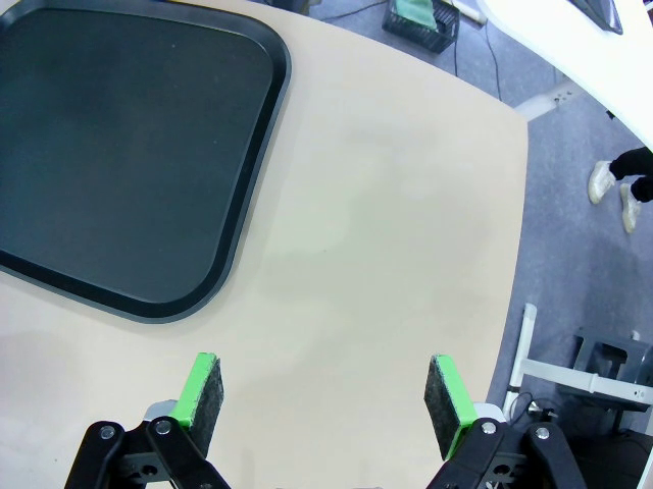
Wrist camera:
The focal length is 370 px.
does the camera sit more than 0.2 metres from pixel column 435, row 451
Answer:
Yep
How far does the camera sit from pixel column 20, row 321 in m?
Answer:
0.227 metres
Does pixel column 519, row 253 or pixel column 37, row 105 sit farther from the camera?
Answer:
Pixel column 519, row 253
